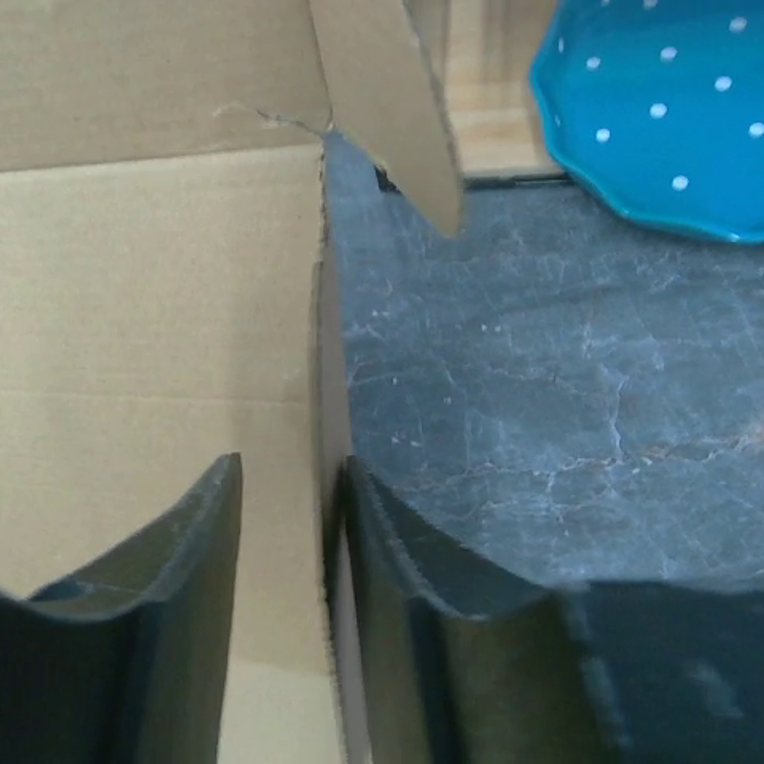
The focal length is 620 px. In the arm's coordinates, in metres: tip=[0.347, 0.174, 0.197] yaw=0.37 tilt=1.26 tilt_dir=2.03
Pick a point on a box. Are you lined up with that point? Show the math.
Box: at (61, 242)
Going straight down, the gripper lands at: (394, 555)
Gap right in the picture: about -0.059 m
Gap up in the picture: about 0.061 m
Picture right, in the arm's axes = (cos(yaw), sin(yaw)) = (cos(0.37), sin(0.37)) = (0.932, 0.362)
Picture up, in the arm's axes = (-sin(yaw), cos(yaw)) = (-0.362, 0.932)
Move = gap right * picture right + gap up * picture up = -0.059 * (0.932, 0.362) + 0.061 * (-0.362, 0.932) = (-0.077, 0.035) m
Target = tip + move = (0.347, 0.174) + (-0.077, 0.035) = (0.270, 0.209) m
Distance to move = sqrt((-0.077)^2 + 0.035^2) = 0.085 m
Lined up (within 0.02 m)? 0.085 >= 0.02, so no
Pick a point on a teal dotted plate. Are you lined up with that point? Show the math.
Teal dotted plate: at (677, 102)
Going straight down, the gripper lands at: (394, 555)
Gap right in the picture: about 0.165 m
Gap up in the picture: about 0.217 m
Picture right, in the arm's axes = (cos(yaw), sin(yaw)) = (cos(0.37), sin(0.37)) = (0.932, 0.362)
Picture up, in the arm's axes = (-sin(yaw), cos(yaw)) = (-0.362, 0.932)
Move = gap right * picture right + gap up * picture up = 0.165 * (0.932, 0.362) + 0.217 * (-0.362, 0.932) = (0.075, 0.262) m
Target = tip + move = (0.347, 0.174) + (0.075, 0.262) = (0.422, 0.436) m
Distance to move = sqrt(0.075^2 + 0.262^2) = 0.273 m
Lined up (within 0.02 m)? 0.273 >= 0.02, so no
